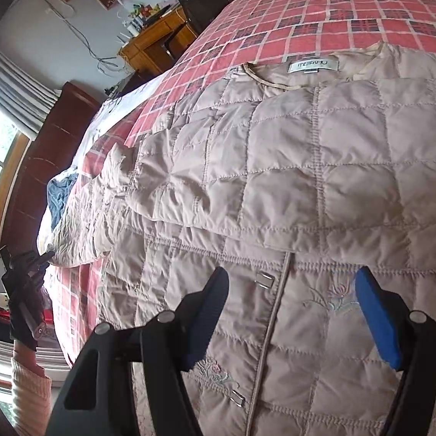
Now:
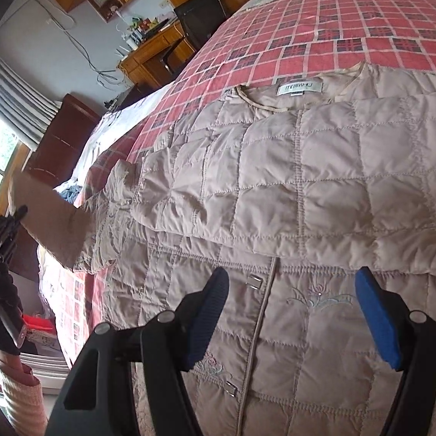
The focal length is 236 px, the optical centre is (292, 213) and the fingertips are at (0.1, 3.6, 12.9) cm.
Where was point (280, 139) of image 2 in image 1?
[296, 118]
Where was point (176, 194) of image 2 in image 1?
[176, 179]
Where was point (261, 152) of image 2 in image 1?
[273, 131]
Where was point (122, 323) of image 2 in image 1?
[118, 322]
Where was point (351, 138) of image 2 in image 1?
[376, 119]
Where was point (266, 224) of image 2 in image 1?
[280, 213]
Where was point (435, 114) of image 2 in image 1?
out of view
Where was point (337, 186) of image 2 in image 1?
[362, 172]
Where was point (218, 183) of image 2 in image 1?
[223, 166]
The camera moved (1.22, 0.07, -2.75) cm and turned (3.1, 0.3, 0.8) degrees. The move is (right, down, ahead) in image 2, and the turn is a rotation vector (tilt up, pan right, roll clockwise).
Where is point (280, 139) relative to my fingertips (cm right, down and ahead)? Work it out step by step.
Match in image 1: (296, 118)
Lens distortion: small
With the camera's turn undone = (296, 118) rotated by (-3.1, -0.3, -0.8) degrees = (293, 133)
Parallax in x = 293 − 280 = 13 px
Pixels from centre = 293 − 292 = 1 px
Depth = (focal length × move right − pixels from centre × move ahead) / parallax = (236 × 1.22 − 1 × (-2.75)) / 13 = (287.92 − (-2.75)) / 13 = 290.67 / 13 = 22.4 cm
Right of the camera ≈ -1.2 cm
Down from the camera ≈ -7.2 cm
From the fingertips = (right, down, depth) − fingertips = (-1.2, -7.2, 22.4) − (0.1, 3.6, 12.9) = (-1.3, -10.8, 9.5) cm
Between the fingers? no
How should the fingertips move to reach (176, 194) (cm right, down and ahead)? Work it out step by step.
Match in image 1: (176, 179)
Lens distortion: too large to triangulate
Estimated depth ≈ 26.8 cm
Right of the camera ≈ -14.5 cm
Down from the camera ≈ -2.4 cm
From the fingertips = (right, down, depth) − fingertips = (-14.5, -2.4, 26.8) − (0.1, 3.6, 12.9) = (-14.6, -6.0, 13.9) cm
Between the fingers? no
